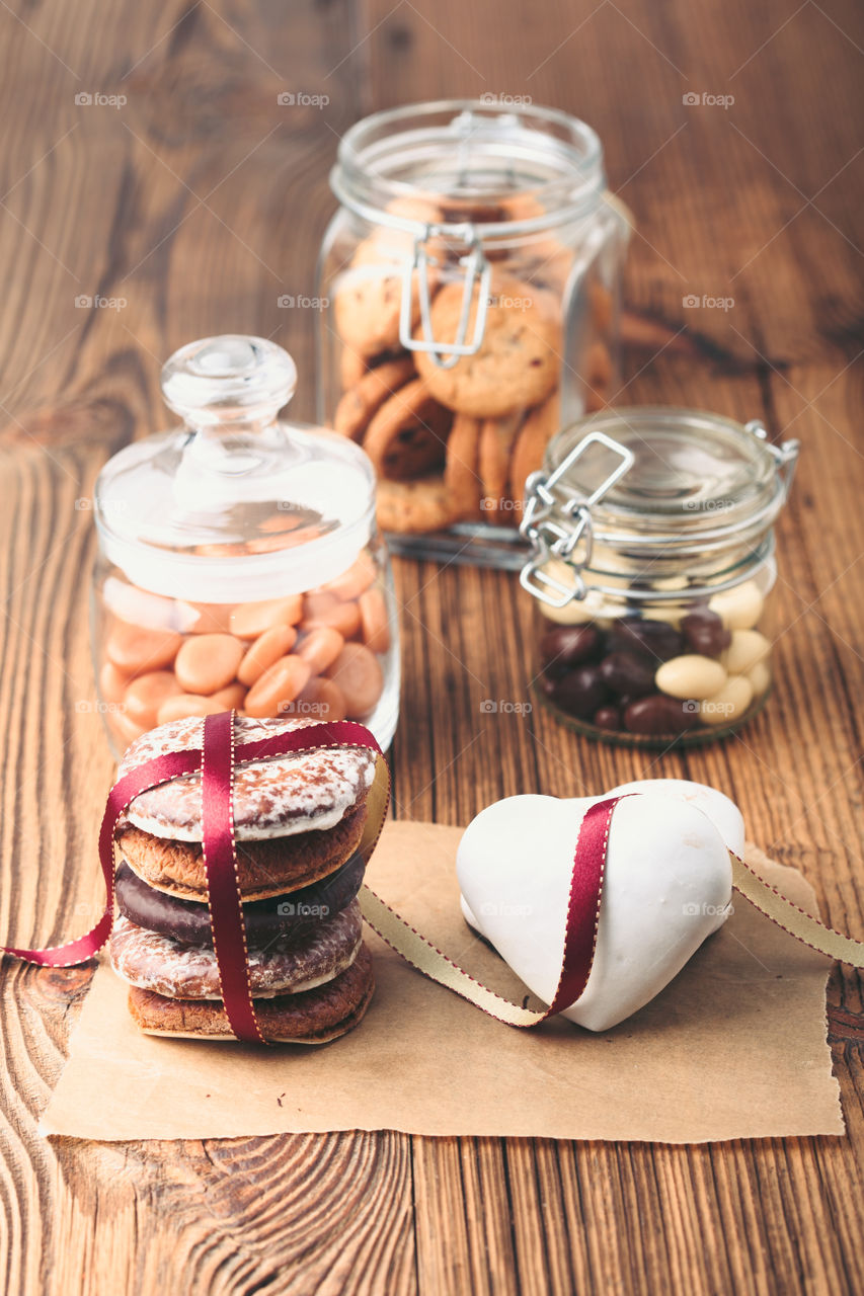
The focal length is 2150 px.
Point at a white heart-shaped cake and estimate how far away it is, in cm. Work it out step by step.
Position in the image: (633, 896)
Opposite edges: (465, 911), (742, 852)
Size in pixels = √((742 - 465)² + (911 - 852)²) = 283 px
Actual size ≈ 8.0 cm
Depth = focal length × actual size / size in pixels = 2150 × 8.0 / 283 = 60.8 cm
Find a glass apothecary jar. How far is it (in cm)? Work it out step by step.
Position in the image: (466, 310)
Opposite edges: (443, 555), (485, 104)
Size in pixels = √((485 - 443)² + (555 - 104)²) = 453 px
Actual size ≈ 17.1 cm
Depth = focal length × actual size / size in pixels = 2150 × 17.1 / 453 = 81.2 cm
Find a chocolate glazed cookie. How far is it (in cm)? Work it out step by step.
Position in the image: (255, 912)
Opposite edges: (121, 912), (351, 899)
Size in pixels = √((351 - 121)² + (912 - 899)²) = 230 px
Actual size ≈ 6.4 cm
Depth = focal length × actual size / size in pixels = 2150 × 6.4 / 230 = 59.8 cm
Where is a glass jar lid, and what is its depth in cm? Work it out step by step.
Position in the image: (655, 496)
Opposite edges: (523, 519), (793, 471)
Size in pixels = √((793 - 523)² + (519 - 471)²) = 274 px
Actual size ≈ 9.4 cm
Depth = focal length × actual size / size in pixels = 2150 × 9.4 / 274 = 73.8 cm
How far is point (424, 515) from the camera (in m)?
0.828
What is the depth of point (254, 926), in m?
0.591
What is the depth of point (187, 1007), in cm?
60.2
